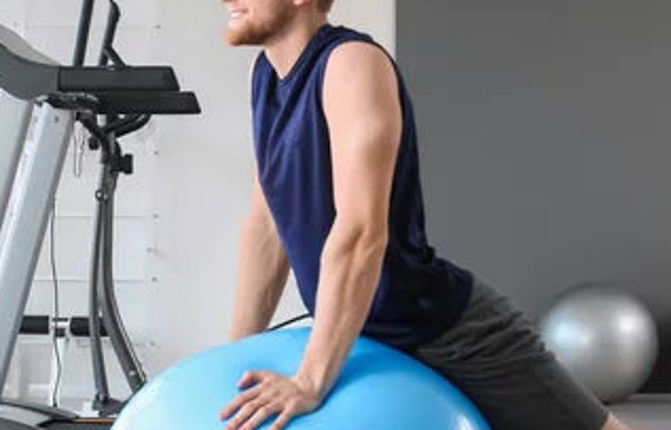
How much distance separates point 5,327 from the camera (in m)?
3.23

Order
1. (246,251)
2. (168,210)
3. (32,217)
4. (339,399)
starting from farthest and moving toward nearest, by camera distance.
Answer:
1. (168,210)
2. (32,217)
3. (246,251)
4. (339,399)

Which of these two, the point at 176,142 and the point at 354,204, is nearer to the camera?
the point at 354,204

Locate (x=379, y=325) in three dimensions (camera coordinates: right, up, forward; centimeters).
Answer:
(7, -17, 206)

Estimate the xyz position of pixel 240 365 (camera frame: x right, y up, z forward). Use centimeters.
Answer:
(-14, -22, 194)

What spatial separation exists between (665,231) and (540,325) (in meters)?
0.84

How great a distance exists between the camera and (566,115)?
6.25 m

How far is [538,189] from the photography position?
20.4 feet

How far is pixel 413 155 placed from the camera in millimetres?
2047

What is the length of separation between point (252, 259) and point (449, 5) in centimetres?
417

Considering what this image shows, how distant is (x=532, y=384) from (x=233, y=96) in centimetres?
433

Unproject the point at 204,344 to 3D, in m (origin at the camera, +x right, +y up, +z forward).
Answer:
(-0.61, -0.60, 6.08)

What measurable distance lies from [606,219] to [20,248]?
12.1 ft

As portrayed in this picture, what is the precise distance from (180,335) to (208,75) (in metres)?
1.22

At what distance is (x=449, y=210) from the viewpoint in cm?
623

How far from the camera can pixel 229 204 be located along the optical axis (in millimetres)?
6157

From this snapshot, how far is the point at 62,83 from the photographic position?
2.95 m

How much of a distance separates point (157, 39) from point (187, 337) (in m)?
1.40

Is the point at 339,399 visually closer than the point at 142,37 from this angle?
Yes

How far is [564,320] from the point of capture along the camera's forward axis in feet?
18.4

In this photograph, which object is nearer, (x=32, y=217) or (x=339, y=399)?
(x=339, y=399)

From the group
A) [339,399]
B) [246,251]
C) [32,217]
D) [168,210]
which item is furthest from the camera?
[168,210]

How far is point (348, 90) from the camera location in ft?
6.33
